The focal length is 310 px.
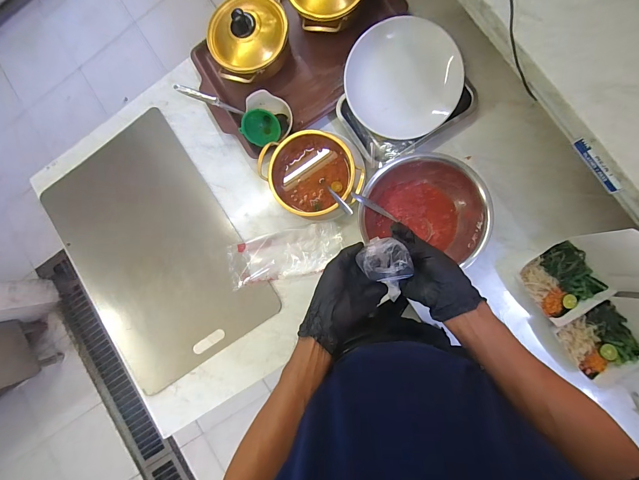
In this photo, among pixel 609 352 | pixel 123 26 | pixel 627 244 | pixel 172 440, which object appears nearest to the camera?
pixel 627 244

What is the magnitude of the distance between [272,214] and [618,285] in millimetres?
670

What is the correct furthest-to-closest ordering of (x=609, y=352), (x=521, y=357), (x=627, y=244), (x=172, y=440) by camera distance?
(x=172, y=440), (x=609, y=352), (x=627, y=244), (x=521, y=357)

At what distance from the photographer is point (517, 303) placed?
622 millimetres

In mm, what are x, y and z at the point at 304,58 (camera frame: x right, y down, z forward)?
(-34, -420, 716)

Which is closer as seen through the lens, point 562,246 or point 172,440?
point 562,246

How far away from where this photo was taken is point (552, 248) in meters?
0.58

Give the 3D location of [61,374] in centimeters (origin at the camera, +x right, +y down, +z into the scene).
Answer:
(-128.8, 67.3, 154.2)

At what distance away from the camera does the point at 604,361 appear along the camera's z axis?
0.57 m

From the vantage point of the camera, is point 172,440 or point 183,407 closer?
point 183,407

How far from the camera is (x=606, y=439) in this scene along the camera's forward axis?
0.30 m

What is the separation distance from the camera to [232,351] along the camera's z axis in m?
0.71

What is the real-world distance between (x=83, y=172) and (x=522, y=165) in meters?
1.01

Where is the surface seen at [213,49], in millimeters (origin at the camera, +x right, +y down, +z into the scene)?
(-226, -407, 659)

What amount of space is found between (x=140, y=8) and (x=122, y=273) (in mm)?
1678

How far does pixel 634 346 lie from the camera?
56.7cm

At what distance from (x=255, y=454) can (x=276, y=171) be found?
1.642 feet

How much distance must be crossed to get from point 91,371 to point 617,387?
6.549 feet

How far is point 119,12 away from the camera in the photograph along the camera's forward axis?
163.4 centimetres

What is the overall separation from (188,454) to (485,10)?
6.130ft

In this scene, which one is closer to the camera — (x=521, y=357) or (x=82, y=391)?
(x=521, y=357)

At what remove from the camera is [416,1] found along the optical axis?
686mm

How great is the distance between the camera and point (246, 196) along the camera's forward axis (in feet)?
2.38
